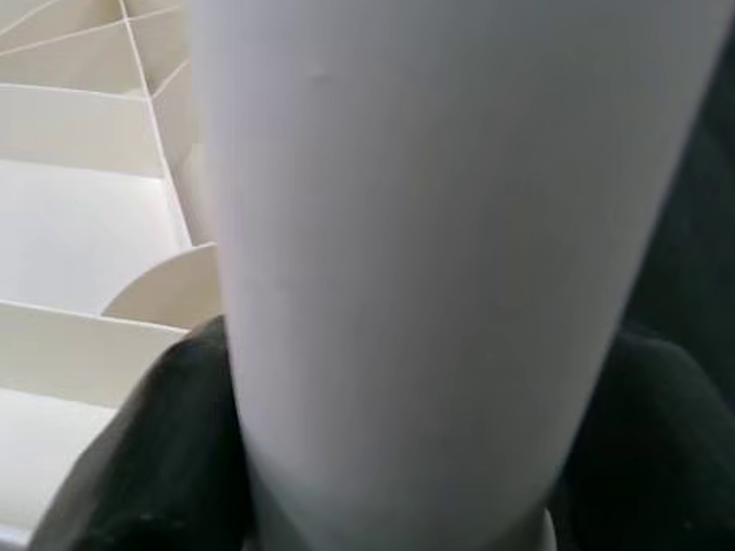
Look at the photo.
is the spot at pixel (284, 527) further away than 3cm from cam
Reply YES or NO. YES
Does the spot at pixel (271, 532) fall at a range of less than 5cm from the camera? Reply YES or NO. NO
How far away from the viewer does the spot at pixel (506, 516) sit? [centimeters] 6.2
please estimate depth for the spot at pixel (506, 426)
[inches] 2.2
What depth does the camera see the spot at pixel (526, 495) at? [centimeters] 6.2
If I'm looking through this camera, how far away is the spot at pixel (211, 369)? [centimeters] 6.7
